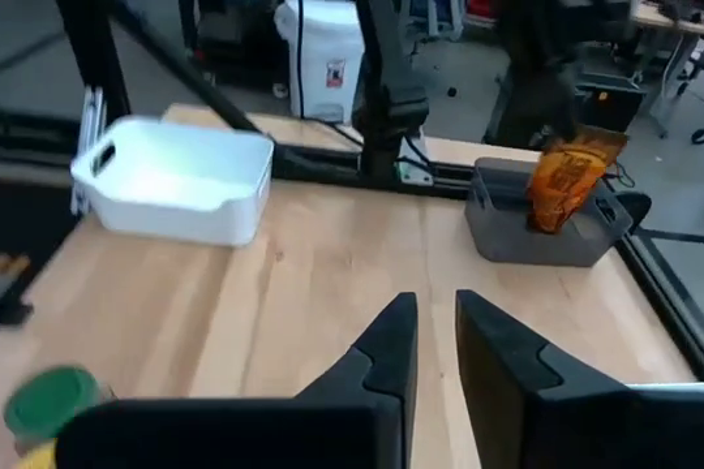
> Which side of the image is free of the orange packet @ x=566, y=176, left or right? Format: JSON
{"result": "left"}
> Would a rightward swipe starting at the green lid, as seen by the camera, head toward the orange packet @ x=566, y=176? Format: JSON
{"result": "yes"}
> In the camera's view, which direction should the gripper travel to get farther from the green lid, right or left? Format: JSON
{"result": "right"}
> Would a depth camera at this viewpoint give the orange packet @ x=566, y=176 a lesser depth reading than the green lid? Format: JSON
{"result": "no"}
